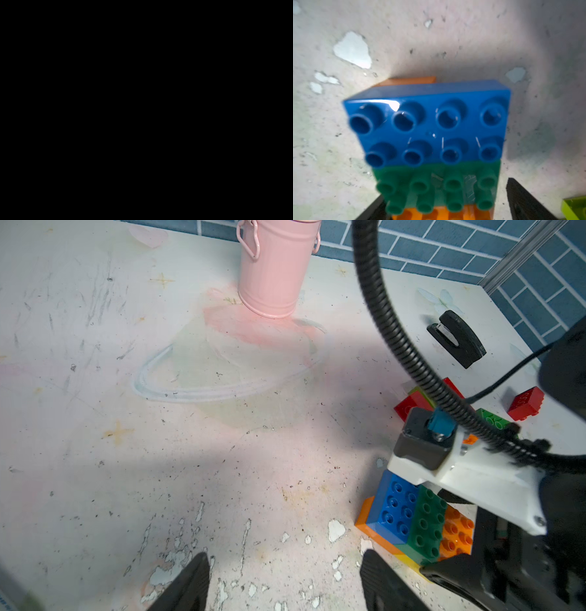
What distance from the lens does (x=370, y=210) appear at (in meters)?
0.069

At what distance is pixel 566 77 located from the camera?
0.075m

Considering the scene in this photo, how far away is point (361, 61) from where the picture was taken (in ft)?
0.272

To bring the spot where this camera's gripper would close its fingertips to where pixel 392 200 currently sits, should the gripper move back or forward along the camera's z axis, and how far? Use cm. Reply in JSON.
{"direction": "back", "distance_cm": 2.8}

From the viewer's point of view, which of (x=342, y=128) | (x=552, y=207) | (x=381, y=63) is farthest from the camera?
(x=552, y=207)

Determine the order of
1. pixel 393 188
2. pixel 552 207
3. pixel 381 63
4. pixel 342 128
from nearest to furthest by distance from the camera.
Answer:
pixel 393 188 → pixel 381 63 → pixel 342 128 → pixel 552 207

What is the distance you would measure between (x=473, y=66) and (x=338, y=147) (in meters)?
0.122

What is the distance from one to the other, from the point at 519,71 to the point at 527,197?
0.072m

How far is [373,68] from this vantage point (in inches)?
3.31

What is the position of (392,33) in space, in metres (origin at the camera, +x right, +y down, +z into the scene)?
(-0.026, -0.041, 0.075)

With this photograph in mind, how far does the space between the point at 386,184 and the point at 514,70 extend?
0.096 meters

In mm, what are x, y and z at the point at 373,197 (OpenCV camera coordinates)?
(-68, 85, 134)

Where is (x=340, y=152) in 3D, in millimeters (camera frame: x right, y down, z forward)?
(-82, 33, 112)

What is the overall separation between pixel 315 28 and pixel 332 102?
4.2 cm

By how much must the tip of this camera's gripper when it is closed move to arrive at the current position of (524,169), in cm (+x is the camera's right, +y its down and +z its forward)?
(7.0, -0.2, 1.3)

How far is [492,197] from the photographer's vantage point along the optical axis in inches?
2.47

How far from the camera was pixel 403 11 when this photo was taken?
71mm

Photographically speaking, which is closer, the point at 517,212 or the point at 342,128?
the point at 517,212

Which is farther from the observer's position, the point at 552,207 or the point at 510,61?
the point at 552,207

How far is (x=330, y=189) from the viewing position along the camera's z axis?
132 millimetres

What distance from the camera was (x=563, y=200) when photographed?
0.120m

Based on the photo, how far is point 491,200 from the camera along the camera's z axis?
0.062 meters

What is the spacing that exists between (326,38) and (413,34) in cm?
5.1

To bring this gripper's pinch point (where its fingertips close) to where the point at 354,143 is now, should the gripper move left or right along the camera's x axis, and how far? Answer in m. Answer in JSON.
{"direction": "left", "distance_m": 0.078}

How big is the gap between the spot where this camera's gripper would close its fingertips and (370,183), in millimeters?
84

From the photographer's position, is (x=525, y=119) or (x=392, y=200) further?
(x=525, y=119)

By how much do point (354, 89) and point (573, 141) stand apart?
0.570ft
